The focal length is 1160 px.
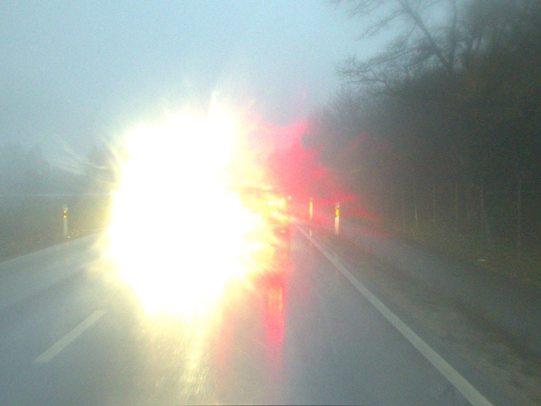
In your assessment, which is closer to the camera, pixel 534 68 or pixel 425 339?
pixel 425 339

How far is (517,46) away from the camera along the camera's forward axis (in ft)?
87.8

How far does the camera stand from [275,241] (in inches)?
940

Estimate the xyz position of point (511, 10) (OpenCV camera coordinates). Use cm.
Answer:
(534, -423, 2568)

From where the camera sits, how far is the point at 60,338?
422 inches

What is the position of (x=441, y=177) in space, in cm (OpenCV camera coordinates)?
(671, -100, 4556)

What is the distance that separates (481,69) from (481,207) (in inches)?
610

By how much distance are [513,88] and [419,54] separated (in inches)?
433

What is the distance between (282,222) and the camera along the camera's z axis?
78.1 ft

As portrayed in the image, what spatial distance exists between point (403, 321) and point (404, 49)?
90.8 ft

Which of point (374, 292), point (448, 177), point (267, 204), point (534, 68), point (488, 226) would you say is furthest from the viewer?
point (448, 177)

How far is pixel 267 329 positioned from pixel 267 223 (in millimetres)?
2155

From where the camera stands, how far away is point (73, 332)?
11314mm

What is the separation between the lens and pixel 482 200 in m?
41.6

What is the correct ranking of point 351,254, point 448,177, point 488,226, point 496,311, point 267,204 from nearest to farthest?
point 496,311 → point 267,204 → point 351,254 → point 488,226 → point 448,177

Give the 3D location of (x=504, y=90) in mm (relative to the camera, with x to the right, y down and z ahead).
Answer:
(6008, -2868, 29775)

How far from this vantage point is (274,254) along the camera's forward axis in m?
23.9

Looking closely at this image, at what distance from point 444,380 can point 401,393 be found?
1169mm

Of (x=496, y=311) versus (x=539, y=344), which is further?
(x=496, y=311)

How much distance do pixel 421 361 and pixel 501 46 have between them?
677 inches

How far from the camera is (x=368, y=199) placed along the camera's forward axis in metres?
36.6

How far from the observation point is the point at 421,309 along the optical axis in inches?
601
